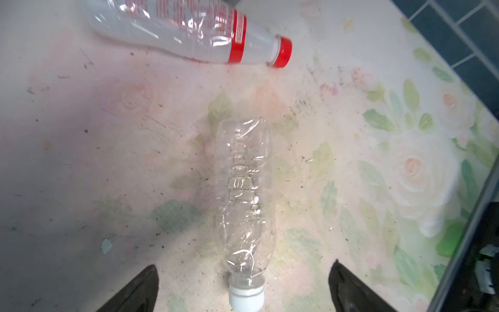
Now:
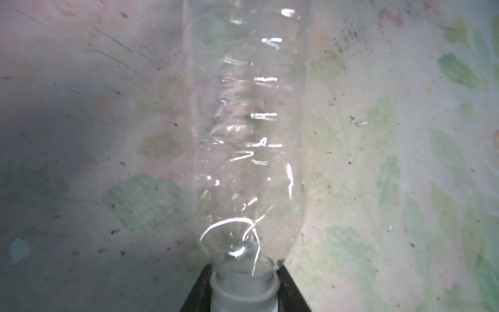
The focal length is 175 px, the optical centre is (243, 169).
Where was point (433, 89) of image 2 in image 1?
[360, 133]
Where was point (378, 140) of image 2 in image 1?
[321, 171]
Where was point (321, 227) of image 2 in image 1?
[283, 229]
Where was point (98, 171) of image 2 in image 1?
[148, 199]
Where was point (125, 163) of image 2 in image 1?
[163, 194]
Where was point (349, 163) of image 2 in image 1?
[301, 187]
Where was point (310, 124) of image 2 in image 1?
[275, 163]
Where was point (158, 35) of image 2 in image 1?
[180, 115]
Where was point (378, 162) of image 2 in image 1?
[321, 185]
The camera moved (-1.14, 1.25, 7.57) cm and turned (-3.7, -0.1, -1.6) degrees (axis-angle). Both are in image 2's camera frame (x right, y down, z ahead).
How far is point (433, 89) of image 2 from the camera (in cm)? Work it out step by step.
Same point in image 1: (360, 133)
Lens distortion: small
With the camera's turn undone = (360, 133) rotated by (3.7, 0.1, 1.6) degrees = (363, 124)
Disparity in x = 363 - 433 = -70 px
Pixels from centre = 363 - 243 = 120 px
Depth = (focal length * move right - pixels from centre * move ahead) / disparity = (175 * (-1.14) - 120 * 7.57) / (-70) = (-199.5 - 908.4) / (-70) = -1107.9 / (-70) = 15.8 cm
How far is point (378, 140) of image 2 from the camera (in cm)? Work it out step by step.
Same point in image 1: (321, 171)
Lens distortion: small
With the camera's turn undone = (321, 171) rotated by (3.7, 0.1, 1.6) degrees = (322, 162)
Disparity in x = 322 - 378 = -56 px
Pixels from centre = 322 - 243 = 79 px
Depth = (focal length * move right - pixels from centre * move ahead) / disparity = (175 * (-1.14) - 79 * 7.57) / (-56) = (-199.5 - 598.03) / (-56) = -797.53 / (-56) = 14.2 cm
